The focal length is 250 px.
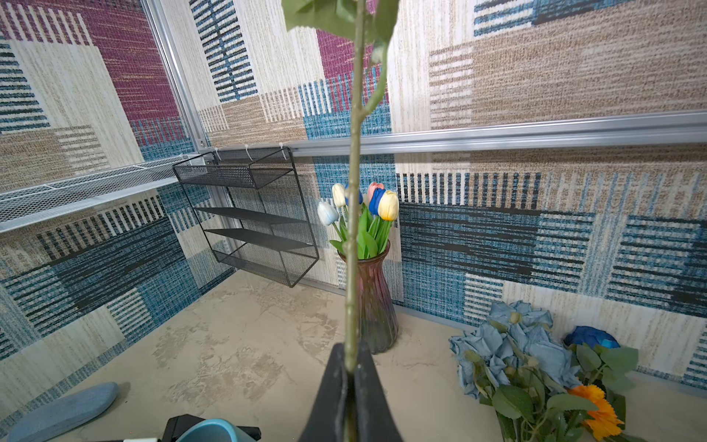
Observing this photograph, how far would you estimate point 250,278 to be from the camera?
832 mm

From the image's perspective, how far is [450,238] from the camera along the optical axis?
1.718 ft

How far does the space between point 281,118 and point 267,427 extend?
0.589m

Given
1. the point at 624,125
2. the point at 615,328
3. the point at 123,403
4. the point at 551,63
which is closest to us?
the point at 624,125

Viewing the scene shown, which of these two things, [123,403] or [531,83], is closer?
[531,83]

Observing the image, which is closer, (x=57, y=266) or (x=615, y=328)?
(x=615, y=328)

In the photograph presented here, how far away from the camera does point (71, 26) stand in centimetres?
55.4

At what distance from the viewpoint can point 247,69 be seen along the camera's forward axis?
0.595 meters

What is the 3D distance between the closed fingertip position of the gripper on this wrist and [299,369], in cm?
48.5

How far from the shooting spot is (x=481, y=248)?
49.8cm

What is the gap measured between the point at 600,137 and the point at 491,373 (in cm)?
32.6

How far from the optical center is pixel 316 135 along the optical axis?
58.1 centimetres

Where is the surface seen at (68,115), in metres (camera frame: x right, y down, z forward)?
(-0.637, -0.219, 0.562)

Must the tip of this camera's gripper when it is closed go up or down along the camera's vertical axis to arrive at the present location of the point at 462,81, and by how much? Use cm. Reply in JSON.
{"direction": "up", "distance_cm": 25.7}

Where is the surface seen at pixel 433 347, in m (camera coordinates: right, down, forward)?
(0.172, 0.244, 0.508)

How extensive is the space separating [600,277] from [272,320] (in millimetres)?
677

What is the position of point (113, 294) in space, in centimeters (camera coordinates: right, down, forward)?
(-62.4, 18.7, 65.7)

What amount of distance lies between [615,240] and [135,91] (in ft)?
3.536

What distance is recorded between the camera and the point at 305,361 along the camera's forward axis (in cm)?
52.3

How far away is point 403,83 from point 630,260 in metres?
0.449

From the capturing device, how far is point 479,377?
1.248 feet

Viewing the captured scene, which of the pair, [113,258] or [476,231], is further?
[113,258]

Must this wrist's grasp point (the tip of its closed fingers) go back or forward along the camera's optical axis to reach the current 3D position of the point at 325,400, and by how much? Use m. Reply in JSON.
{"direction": "back", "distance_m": 0.028}

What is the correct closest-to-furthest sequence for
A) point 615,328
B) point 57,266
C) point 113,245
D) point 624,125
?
point 624,125 → point 615,328 → point 57,266 → point 113,245

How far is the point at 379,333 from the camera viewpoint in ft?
1.626

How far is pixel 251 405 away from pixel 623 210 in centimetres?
68.2

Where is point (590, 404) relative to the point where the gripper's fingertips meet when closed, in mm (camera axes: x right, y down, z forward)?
(294, 160, 208)
